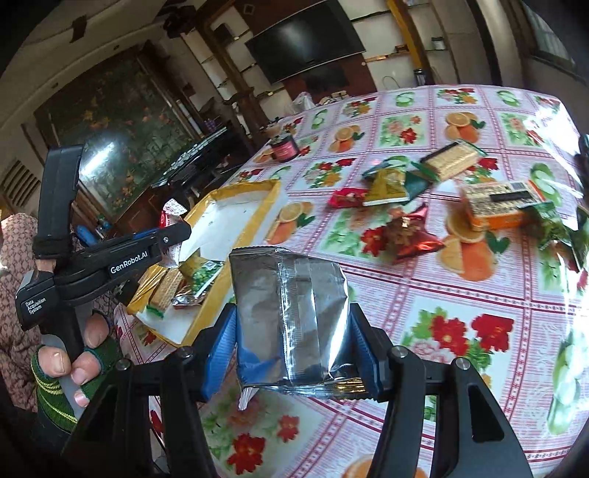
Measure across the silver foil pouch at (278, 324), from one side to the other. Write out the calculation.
Real size ≈ 5.3 cm
Edges: (236, 329), (349, 318)
Size in pixels = √((349 - 236)² + (329 - 318)²) = 114 px
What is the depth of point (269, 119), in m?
2.687
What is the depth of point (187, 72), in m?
2.418
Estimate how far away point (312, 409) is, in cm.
14.0
